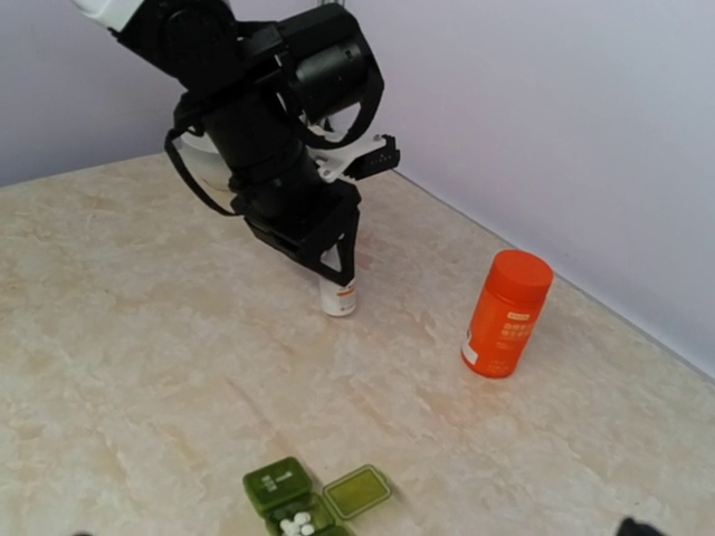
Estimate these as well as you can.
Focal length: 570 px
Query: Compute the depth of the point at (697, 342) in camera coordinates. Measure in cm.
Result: 57.9
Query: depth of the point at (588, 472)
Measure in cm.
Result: 42.4
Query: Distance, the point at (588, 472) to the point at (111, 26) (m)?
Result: 0.466
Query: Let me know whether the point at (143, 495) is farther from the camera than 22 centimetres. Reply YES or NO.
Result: YES.
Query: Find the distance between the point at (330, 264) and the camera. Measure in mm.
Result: 488
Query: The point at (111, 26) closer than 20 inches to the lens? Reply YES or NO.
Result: YES.
